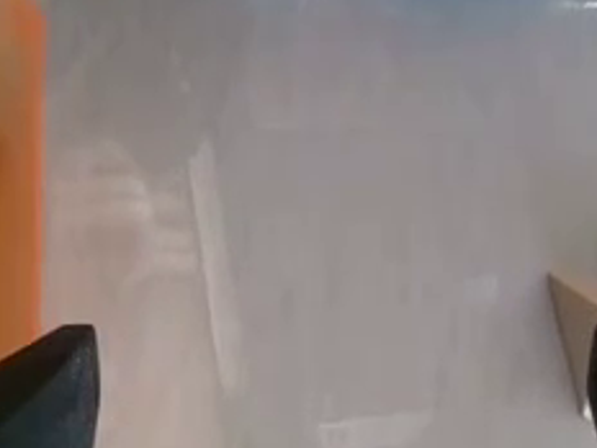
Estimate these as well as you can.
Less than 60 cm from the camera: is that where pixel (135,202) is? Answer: yep
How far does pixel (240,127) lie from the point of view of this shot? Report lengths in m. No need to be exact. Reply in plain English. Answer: In camera coordinates, pixel (240,127) has a depth of 0.33 m.
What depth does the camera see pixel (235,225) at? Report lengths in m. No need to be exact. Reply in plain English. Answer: Pixel (235,225) appears at a camera distance of 0.31 m.
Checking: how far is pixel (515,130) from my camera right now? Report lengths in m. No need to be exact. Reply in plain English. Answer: The z-distance from the camera to pixel (515,130) is 0.37 m.
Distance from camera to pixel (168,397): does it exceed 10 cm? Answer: yep
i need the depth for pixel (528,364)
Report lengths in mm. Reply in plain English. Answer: Relative to the camera, pixel (528,364) sits at a depth of 307 mm.
